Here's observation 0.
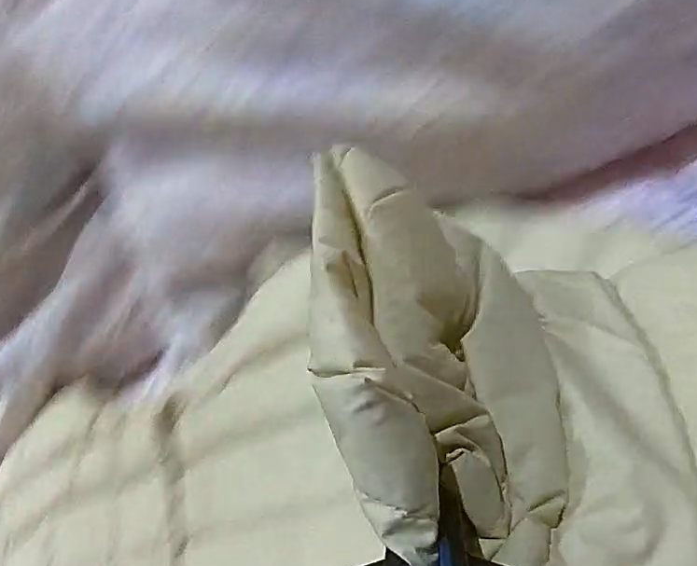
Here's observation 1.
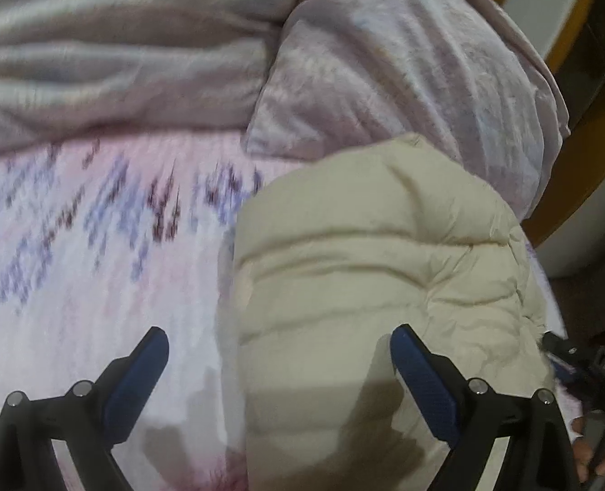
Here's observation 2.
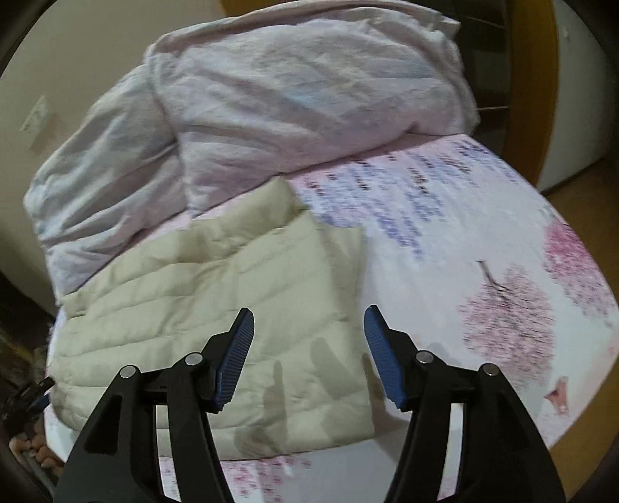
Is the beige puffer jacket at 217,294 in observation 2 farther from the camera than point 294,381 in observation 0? No
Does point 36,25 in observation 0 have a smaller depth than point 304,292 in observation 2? No
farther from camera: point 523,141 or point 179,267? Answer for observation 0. Point 179,267
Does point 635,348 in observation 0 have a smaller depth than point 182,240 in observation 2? Yes
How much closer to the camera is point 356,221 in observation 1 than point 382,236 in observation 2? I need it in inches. 5.2 in
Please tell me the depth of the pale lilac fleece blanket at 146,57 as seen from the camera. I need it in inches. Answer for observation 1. Roughly 7.7 in
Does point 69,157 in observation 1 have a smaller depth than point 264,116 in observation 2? Yes
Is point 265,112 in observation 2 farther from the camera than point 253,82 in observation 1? Yes
